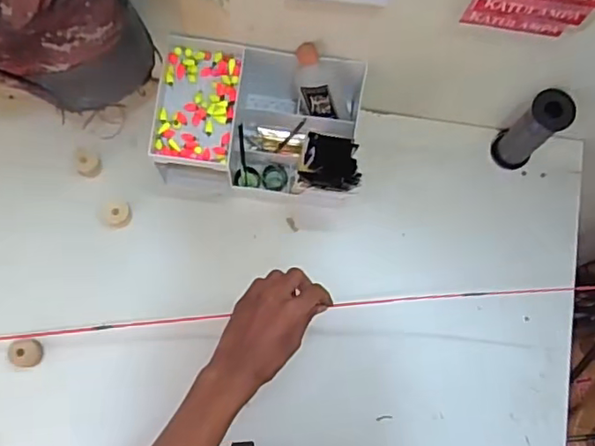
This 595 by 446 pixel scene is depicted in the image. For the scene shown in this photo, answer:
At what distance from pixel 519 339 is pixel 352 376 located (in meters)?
0.214

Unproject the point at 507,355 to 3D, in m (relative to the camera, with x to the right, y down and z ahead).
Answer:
(0.258, 0.167, 0.687)

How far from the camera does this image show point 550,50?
643 millimetres

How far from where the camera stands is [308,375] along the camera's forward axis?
0.677 m

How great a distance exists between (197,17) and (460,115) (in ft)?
1.100

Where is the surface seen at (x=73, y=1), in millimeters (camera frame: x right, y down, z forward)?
(-181, -173, 493)

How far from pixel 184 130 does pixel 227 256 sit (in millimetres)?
162

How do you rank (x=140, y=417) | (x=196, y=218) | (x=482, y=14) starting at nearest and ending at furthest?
(x=482, y=14) < (x=140, y=417) < (x=196, y=218)

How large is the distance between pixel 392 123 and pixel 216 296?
31.9cm

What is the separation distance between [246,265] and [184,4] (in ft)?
0.980

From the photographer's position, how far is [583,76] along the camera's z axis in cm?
65.1

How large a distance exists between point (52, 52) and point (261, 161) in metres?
0.267

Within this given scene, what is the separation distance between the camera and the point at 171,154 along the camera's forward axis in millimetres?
656

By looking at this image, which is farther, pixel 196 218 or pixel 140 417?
pixel 196 218

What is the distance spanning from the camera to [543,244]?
0.756m

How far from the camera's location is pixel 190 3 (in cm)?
64.6

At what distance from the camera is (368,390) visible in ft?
2.208

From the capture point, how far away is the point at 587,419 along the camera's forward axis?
3.705 feet

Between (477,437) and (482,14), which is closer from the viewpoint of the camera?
(482,14)

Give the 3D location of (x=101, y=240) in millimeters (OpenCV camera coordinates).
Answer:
(-250, 27, 732)

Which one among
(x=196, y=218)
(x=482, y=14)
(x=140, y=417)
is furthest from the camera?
(x=196, y=218)

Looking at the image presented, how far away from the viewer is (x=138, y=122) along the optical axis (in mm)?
751
